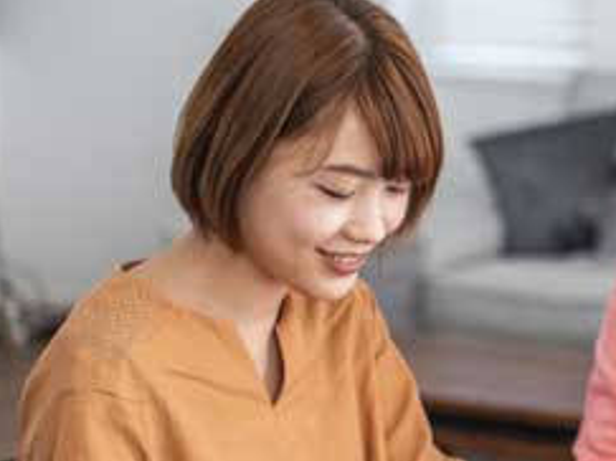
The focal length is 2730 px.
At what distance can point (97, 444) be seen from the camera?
1.85 m

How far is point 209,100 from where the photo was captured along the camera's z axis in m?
1.84

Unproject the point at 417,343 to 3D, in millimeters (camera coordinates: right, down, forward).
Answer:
(211, 219, 5297)

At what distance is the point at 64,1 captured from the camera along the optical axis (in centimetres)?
748

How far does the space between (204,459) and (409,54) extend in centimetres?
32

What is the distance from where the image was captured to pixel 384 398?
209 centimetres

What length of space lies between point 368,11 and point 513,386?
3.00 meters

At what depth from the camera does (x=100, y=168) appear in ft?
24.7

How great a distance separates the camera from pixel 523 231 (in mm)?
6027

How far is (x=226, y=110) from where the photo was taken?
1.83 m

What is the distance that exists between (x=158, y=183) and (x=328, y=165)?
562cm

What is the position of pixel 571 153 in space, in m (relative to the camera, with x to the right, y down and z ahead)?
(0.58, -0.17, 6.10)

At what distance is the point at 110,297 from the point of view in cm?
194

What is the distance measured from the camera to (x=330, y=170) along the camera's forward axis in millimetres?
1830

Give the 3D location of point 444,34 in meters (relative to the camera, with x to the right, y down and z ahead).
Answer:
(0.35, -0.50, 7.01)
